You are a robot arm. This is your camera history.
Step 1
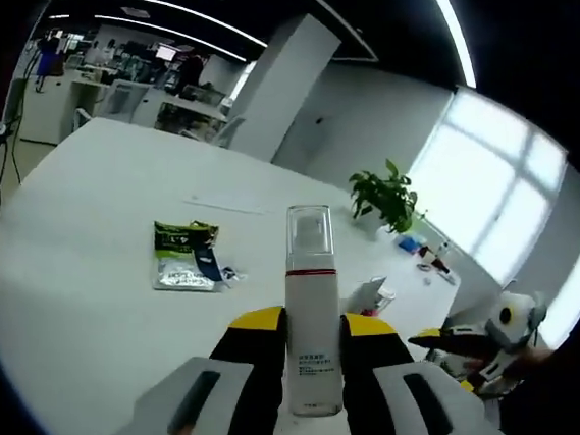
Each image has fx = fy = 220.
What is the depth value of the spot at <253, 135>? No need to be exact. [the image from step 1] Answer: approximately 2.9 m
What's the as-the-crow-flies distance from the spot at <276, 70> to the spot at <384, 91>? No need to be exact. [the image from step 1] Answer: approximately 1.6 m
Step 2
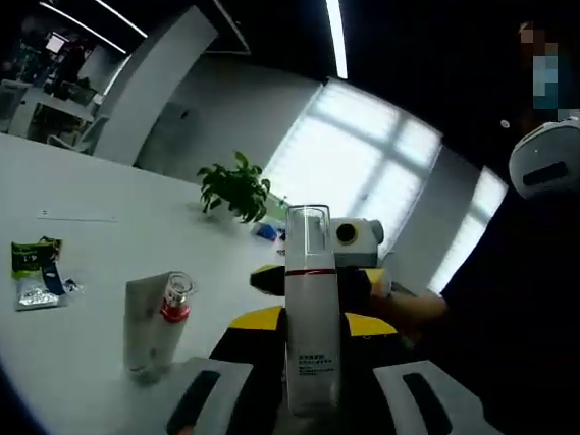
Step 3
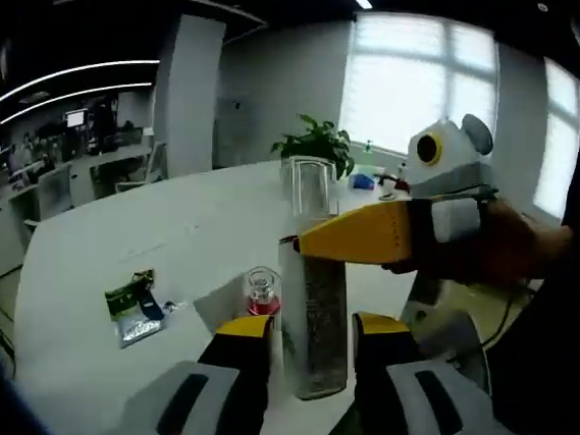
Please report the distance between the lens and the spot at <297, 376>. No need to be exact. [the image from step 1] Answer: approximately 0.1 m
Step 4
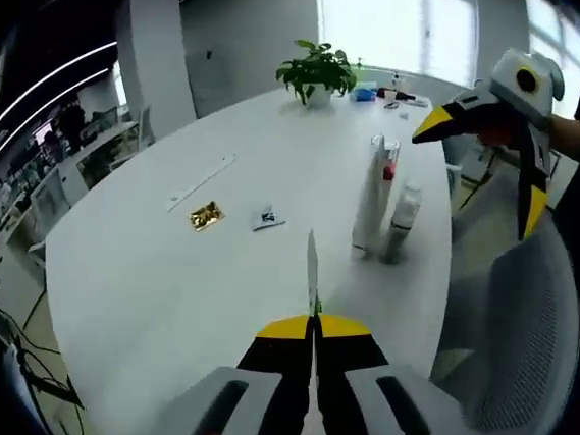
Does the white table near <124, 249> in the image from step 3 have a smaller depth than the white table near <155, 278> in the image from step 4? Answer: no
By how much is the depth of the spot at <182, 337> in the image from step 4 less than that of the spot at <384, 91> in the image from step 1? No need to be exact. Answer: 2.3 m
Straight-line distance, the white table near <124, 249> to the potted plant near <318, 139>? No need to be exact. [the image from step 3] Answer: approximately 0.9 m
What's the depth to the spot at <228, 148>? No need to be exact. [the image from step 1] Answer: approximately 2.9 m
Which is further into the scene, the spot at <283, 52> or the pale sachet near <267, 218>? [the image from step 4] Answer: the spot at <283, 52>
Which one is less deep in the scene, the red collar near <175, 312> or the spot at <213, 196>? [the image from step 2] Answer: the red collar near <175, 312>
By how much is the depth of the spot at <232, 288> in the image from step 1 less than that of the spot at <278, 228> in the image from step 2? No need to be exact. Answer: 1.1 m
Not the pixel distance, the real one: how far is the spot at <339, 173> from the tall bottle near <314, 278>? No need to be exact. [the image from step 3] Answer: approximately 1.0 m
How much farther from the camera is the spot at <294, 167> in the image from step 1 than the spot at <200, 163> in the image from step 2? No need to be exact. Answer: 0.9 m
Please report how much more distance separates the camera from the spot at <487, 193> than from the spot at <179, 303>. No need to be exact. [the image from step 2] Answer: approximately 1.7 m
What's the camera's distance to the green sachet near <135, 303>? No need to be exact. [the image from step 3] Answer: approximately 0.3 m
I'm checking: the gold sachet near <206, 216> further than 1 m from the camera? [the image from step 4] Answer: no
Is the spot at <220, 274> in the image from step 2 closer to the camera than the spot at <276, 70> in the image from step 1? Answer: yes
